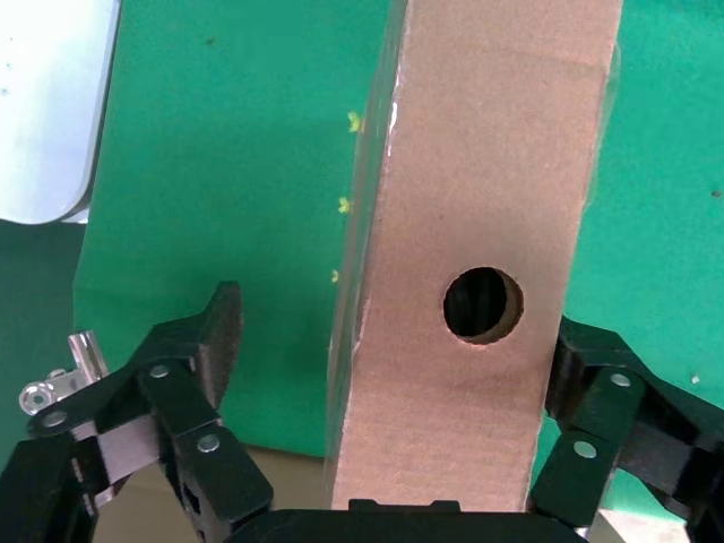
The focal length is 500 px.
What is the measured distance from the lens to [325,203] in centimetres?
31.6

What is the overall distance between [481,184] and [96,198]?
0.29 metres

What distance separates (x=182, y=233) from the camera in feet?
1.06

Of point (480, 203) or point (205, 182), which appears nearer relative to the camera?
point (480, 203)

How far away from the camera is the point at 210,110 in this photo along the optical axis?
1.020 ft

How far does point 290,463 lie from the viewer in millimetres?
339

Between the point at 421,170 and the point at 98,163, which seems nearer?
the point at 421,170

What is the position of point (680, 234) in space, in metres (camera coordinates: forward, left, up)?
(0.307, -0.196, 0.023)

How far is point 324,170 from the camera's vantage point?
1.029 feet

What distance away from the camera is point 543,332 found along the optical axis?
0.12 m

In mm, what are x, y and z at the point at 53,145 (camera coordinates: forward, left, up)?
(317, 202, 83)

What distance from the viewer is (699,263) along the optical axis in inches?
12.15

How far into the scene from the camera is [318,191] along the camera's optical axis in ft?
1.03

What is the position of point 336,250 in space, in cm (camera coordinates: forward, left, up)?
(31.9, 1.7, 1.4)

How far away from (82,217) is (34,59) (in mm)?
103

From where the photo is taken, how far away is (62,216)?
32.8cm

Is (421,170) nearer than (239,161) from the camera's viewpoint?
Yes

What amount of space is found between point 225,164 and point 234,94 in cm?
4.4

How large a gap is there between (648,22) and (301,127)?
8.47 inches

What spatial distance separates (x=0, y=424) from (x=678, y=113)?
1.682 ft

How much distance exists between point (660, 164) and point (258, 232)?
252 mm
